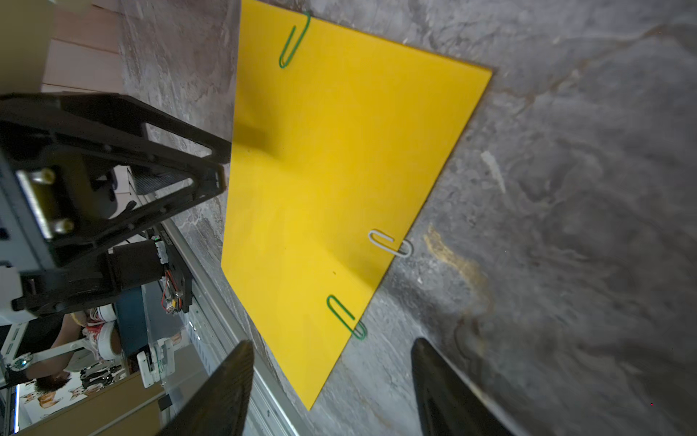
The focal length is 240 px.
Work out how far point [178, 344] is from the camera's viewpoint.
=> 45.6 centimetres
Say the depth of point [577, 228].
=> 6.7 centimetres
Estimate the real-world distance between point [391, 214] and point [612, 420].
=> 8.5 centimetres
